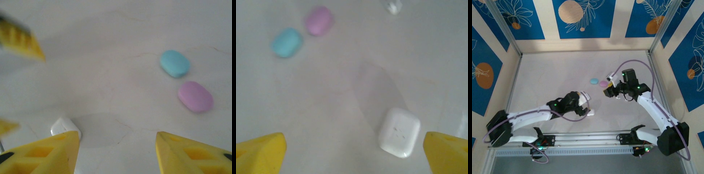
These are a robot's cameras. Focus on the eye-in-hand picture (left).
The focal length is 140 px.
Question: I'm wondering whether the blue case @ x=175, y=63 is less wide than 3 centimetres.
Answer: nope

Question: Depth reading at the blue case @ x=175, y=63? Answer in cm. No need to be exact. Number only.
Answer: 27

